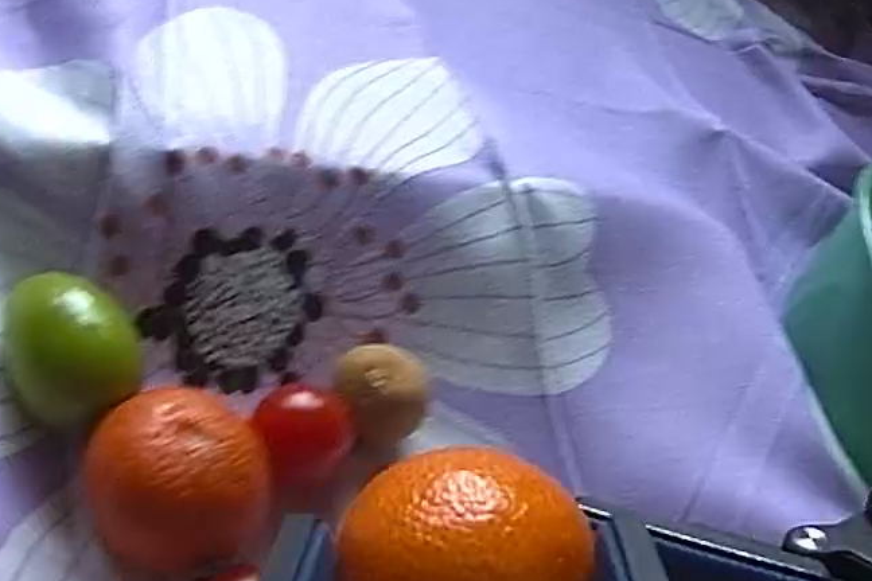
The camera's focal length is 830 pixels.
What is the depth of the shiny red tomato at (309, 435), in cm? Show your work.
Physical span ~ 2.5 cm
Endpoints: (287, 384), (328, 478)
Apparent span = sqrt((328 - 287)**2 + (478 - 384)**2) = 103 px
Distance = focal length * physical span / apparent span = 830 * 2.5 / 103 = 20.1 cm
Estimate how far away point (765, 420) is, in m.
0.260
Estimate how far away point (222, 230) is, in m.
0.220
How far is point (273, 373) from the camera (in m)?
0.223
